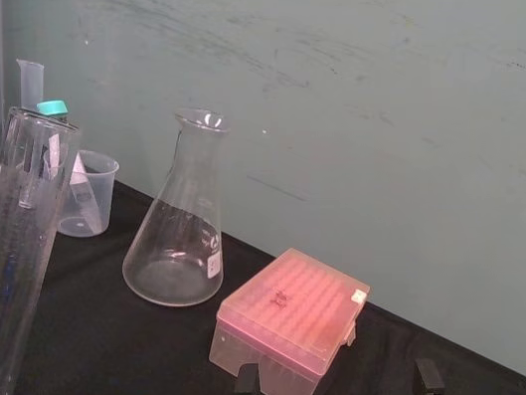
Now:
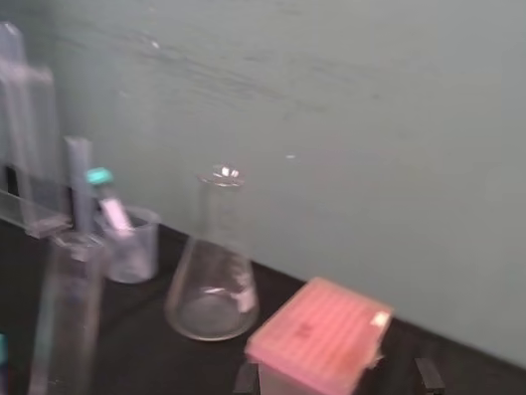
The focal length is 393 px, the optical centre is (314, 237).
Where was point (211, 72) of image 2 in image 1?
[188, 29]
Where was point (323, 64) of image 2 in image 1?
[311, 35]
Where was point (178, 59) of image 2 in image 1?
[153, 10]
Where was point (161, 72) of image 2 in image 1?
[132, 22]
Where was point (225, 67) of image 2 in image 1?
[204, 25]
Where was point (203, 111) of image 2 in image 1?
[176, 71]
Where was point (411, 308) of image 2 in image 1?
[375, 297]
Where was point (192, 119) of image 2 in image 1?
[162, 79]
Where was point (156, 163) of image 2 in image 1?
[118, 123]
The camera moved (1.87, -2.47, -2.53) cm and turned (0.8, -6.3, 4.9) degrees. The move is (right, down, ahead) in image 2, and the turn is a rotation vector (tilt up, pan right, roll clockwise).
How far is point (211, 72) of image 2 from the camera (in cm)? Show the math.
In image 1: (188, 29)
Lens distortion: small
With the camera's turn undone = (188, 29) rotated by (-0.8, 6.3, -4.9) degrees = (219, 51)
Disparity in y = 51 - 72 = -21 px
Pixels from centre = 51 - 237 = -186 px
Depth = (focal length * move down - pixels from centre * move ahead) / disparity = (393 * (-2.47) - (-186) * (-2.53)) / (-21) = (-970.71 - 470.58) / (-21) = -1441.29 / (-21) = 68.6 cm
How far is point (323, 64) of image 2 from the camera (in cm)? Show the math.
In image 1: (311, 35)
Lens distortion: small
With the camera's turn undone = (311, 35) rotated by (-0.8, 6.3, -4.9) degrees = (337, 40)
Disparity in y = 40 - 64 = -24 px
Pixels from centre = 40 - 237 = -197 px
Depth = (focal length * move down - pixels from centre * move ahead) / disparity = (393 * (-2.47) - (-197) * (-2.53)) / (-24) = (-970.71 - 498.41) / (-24) = -1469.12 / (-24) = 61.2 cm
